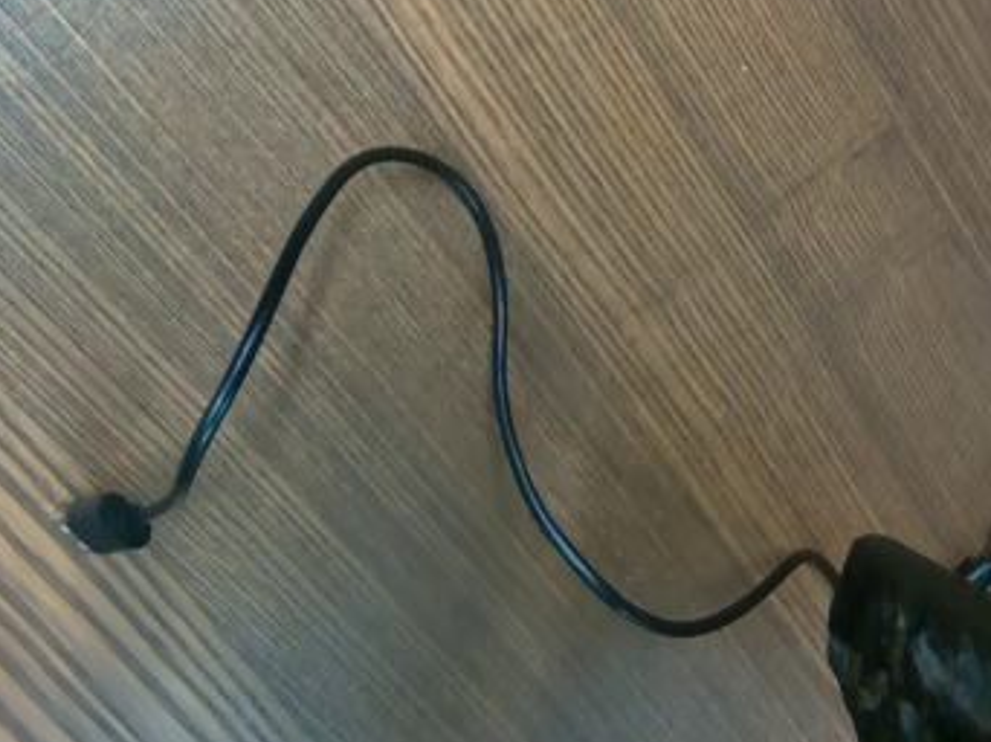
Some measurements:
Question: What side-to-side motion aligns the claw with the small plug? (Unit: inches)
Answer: 2.7 in left or so.

